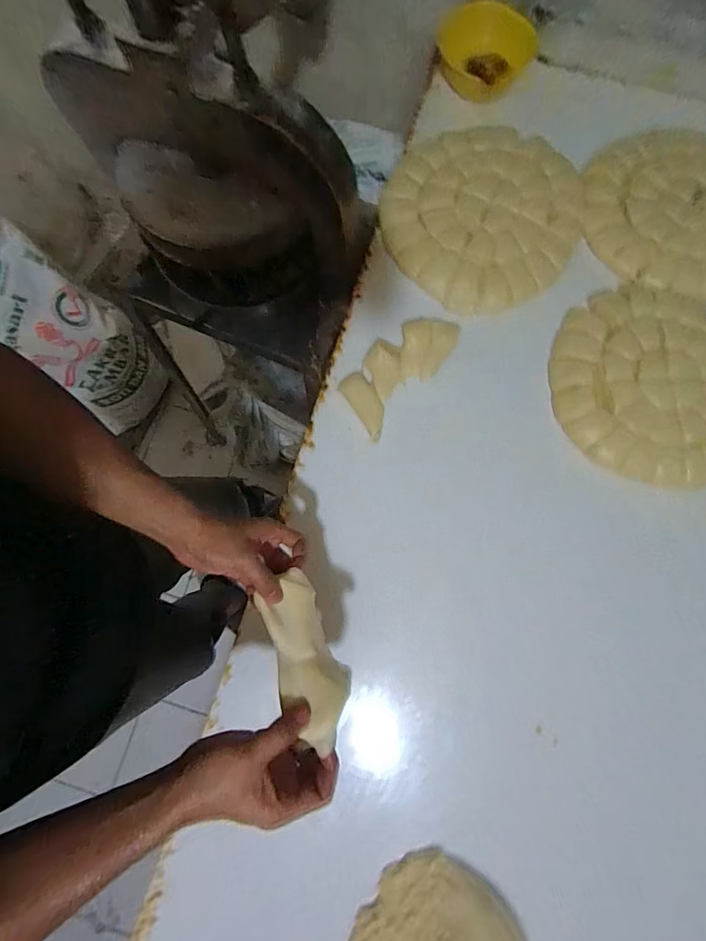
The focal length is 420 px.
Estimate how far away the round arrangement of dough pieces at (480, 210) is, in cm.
67.8
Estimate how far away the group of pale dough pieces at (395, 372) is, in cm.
64.5
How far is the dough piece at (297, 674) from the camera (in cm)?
42.3
